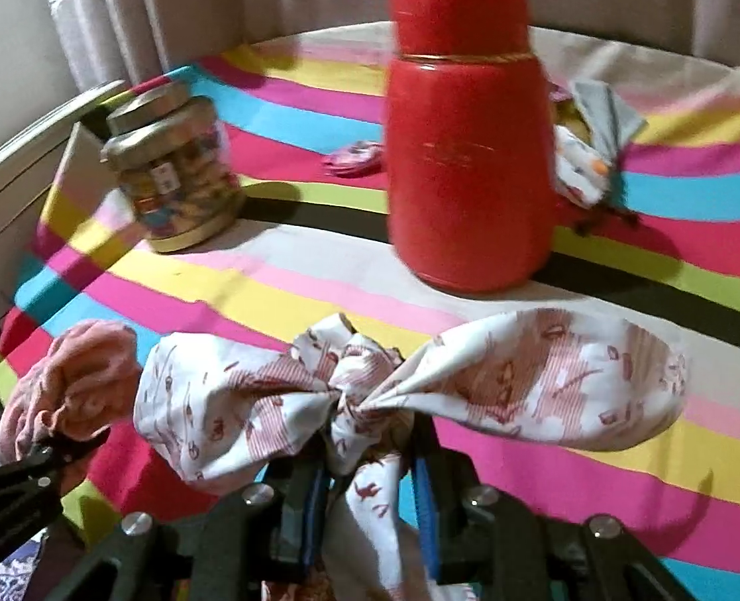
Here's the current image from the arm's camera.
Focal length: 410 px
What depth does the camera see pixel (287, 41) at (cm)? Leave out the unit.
52.2
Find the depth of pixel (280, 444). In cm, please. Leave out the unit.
9.0
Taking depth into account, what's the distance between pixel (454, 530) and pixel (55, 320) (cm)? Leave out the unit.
46.5
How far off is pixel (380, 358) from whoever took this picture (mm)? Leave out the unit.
107
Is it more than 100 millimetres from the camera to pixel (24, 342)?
Yes.
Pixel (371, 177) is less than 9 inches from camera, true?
No.
